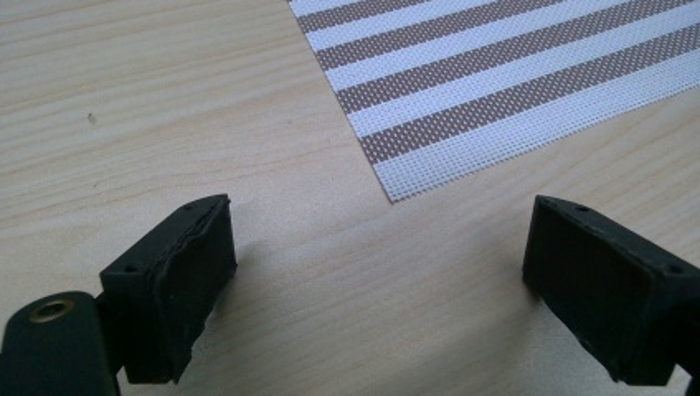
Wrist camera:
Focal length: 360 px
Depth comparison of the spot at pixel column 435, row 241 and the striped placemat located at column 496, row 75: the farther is the striped placemat located at column 496, row 75.
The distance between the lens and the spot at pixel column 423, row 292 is 9.9 centimeters.
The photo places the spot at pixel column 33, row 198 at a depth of 11.3 centimeters.
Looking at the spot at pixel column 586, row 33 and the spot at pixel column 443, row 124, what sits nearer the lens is the spot at pixel column 443, row 124.
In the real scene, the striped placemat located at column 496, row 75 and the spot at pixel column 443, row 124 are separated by 3.4 centimeters, point to point.
